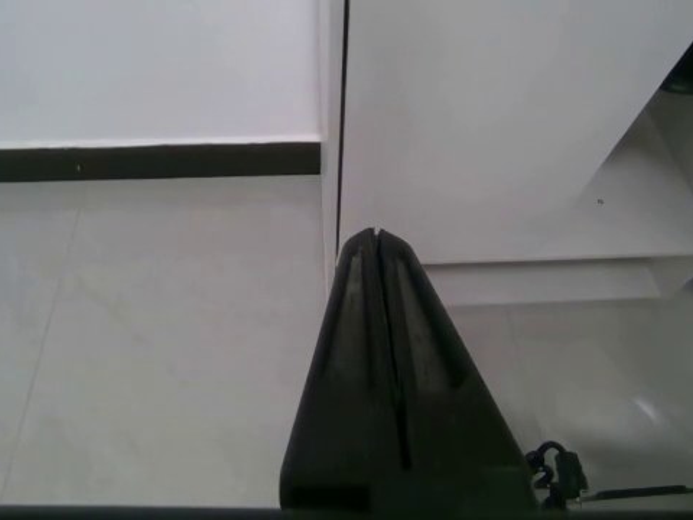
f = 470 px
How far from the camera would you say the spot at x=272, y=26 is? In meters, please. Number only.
0.645

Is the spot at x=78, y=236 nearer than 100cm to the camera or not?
yes

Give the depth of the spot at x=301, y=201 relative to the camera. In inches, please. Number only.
33.7

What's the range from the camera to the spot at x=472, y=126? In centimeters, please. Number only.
43.2

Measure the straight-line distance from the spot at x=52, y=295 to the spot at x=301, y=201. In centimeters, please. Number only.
43.5

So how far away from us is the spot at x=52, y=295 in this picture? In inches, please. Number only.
28.9

